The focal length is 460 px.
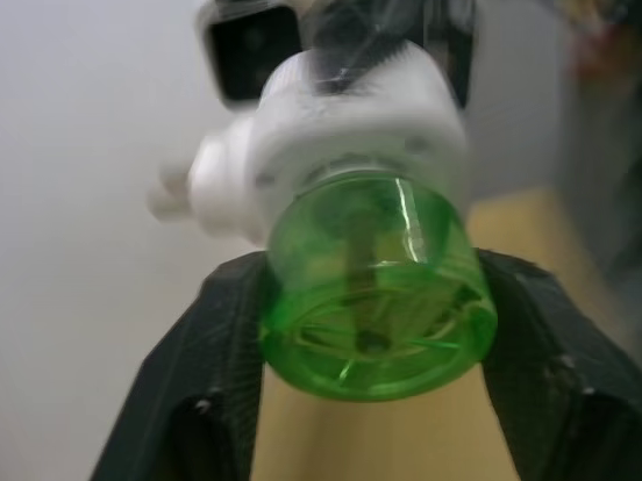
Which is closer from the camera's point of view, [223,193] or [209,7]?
[223,193]

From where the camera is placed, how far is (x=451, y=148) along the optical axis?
0.098 m

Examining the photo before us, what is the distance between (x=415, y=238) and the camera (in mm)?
77

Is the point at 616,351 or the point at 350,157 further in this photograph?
the point at 350,157

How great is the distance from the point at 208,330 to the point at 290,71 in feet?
0.208

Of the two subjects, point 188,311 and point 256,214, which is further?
point 256,214

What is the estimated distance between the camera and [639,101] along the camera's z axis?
87.7 centimetres

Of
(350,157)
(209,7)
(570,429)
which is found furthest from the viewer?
(209,7)

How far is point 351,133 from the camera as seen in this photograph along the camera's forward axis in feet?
0.298

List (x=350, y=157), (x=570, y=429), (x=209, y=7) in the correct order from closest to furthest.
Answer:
(x=570, y=429) → (x=350, y=157) → (x=209, y=7)

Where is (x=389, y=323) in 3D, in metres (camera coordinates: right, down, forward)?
(0.012, 0.014, 0.079)

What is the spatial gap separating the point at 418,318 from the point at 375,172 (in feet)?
0.100

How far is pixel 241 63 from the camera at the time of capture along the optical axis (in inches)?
7.44

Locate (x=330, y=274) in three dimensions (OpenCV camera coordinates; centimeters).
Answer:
(0.2, 0.5, 7.4)

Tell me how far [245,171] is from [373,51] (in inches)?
1.58

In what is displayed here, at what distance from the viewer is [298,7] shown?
0.175 metres

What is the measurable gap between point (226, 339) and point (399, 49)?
76mm

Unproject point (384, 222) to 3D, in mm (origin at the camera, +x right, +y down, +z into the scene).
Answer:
(11, -3, 80)

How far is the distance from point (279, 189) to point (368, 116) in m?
0.028

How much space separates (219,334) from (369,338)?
2.8 centimetres

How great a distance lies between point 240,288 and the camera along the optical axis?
79 millimetres

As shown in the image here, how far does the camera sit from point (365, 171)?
93mm

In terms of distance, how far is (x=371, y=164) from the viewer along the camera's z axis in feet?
0.311
